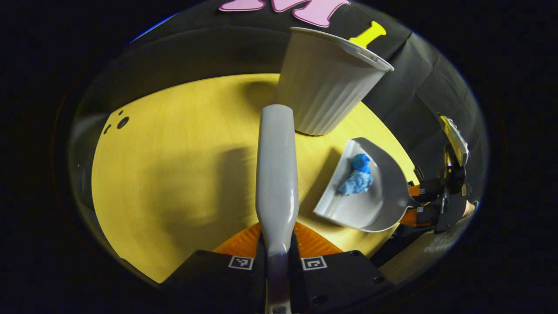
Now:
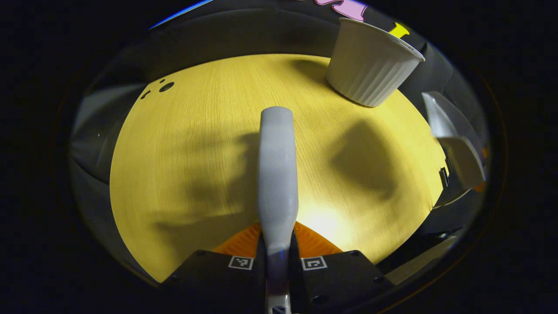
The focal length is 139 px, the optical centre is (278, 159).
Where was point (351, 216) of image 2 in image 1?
hidden
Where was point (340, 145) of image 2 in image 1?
hidden
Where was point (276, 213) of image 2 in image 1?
moved
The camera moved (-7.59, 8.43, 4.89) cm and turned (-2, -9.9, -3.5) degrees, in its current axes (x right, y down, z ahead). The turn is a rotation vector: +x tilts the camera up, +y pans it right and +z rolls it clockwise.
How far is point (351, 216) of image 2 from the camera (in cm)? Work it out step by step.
Same point in image 1: hidden, so can't triangulate
Depth by eye ≈ 17.0 cm
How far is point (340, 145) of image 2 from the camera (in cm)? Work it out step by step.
Same point in image 1: hidden, so can't triangulate
Depth by eye ≈ 22.1 cm
